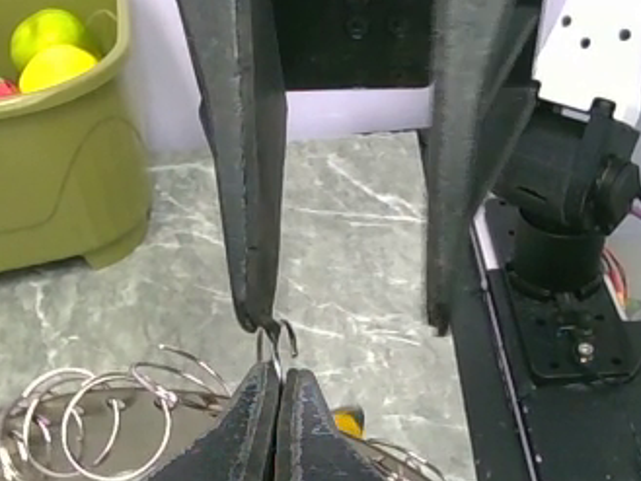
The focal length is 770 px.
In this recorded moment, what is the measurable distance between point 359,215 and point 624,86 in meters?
0.265

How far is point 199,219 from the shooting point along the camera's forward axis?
672mm

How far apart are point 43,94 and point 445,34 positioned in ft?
1.412

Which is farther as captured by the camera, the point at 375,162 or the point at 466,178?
the point at 375,162

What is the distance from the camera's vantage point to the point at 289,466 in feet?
0.304

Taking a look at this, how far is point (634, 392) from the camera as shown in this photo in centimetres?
47.7

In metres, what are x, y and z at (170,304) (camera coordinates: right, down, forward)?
(-0.116, 0.050, 0.587)

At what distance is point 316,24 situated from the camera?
186 millimetres

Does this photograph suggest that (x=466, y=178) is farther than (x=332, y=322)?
No

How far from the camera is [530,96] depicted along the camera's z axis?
0.190 m

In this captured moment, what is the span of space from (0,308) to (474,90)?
1.795ft

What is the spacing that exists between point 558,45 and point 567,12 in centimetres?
2.0

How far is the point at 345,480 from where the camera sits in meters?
0.088

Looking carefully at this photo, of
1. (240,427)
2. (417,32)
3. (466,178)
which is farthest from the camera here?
(417,32)

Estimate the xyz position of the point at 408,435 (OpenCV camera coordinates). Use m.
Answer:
(0.055, 0.123, 0.472)

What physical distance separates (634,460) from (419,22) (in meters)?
0.352

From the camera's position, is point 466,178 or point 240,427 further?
point 466,178

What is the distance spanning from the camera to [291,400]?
121mm

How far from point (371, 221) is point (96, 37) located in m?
0.312

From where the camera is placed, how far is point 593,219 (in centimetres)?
47.1

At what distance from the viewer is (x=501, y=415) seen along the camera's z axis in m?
0.481

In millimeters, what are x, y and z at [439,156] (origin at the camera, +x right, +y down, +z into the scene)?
(21, -15, 137)

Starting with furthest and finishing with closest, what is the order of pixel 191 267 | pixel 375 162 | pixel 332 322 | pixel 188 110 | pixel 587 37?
pixel 188 110
pixel 375 162
pixel 191 267
pixel 332 322
pixel 587 37
